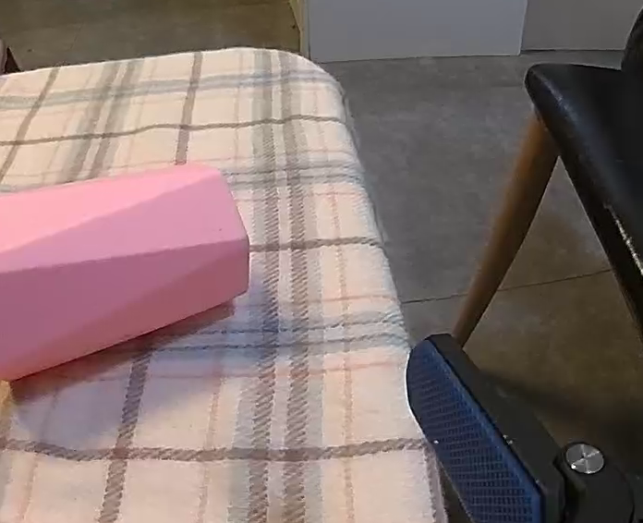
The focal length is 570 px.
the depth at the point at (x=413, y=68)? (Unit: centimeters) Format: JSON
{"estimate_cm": 138.5}
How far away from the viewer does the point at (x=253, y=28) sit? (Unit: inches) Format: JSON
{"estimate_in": 60.9}
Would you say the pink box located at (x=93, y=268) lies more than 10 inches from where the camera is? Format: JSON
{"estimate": false}
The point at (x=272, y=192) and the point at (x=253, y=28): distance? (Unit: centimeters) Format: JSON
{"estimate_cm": 144.4}
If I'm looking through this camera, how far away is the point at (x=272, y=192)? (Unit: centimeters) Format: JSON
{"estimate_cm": 26.2}
